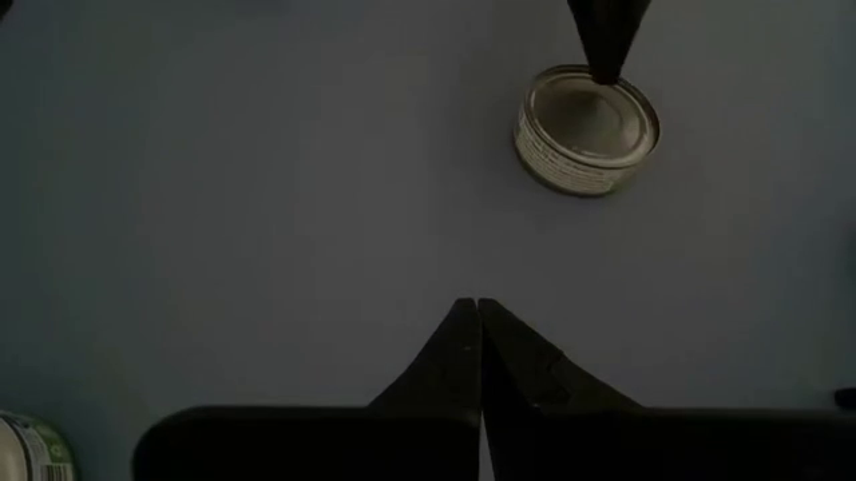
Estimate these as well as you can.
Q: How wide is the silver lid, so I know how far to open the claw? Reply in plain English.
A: The physical width of the silver lid comes out to 8.2 centimeters.
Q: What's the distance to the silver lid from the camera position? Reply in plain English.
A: The distance from the camera to the silver lid is 26.7 centimeters.
